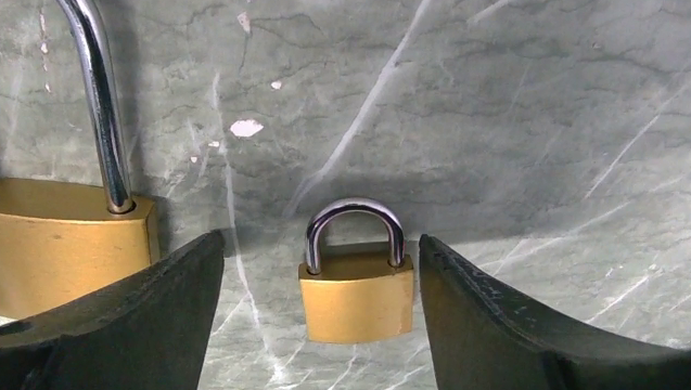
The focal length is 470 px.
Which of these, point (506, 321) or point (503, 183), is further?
point (503, 183)

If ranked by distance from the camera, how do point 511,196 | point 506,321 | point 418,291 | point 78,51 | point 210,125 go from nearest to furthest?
point 506,321 → point 78,51 → point 210,125 → point 511,196 → point 418,291

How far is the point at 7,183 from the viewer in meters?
0.130

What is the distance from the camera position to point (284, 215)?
14.6 cm

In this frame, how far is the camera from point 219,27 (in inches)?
4.35

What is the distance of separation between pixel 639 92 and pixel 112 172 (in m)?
0.142

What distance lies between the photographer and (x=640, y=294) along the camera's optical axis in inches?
6.99

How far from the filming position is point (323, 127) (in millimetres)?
128

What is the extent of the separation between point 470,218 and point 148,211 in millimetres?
97

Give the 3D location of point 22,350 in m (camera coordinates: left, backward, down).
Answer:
(0.040, -0.057, 0.019)

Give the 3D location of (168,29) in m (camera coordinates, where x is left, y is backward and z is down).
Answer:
(0.042, -0.110, -0.039)

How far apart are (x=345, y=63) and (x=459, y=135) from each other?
3.9 centimetres

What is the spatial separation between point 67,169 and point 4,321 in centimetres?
7.9

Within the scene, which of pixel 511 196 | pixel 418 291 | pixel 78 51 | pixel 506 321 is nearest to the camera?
pixel 506 321

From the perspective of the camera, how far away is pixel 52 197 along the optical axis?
0.129m

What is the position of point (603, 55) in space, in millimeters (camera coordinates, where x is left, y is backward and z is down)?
(-66, -120, -36)

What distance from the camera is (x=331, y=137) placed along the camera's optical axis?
13.0cm

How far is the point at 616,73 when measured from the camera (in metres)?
0.123

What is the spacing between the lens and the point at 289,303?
171mm

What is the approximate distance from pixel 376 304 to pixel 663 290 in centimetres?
11.1

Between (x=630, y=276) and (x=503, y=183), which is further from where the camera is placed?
(x=630, y=276)

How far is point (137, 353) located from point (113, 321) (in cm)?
1.1

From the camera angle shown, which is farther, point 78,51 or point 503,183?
point 503,183
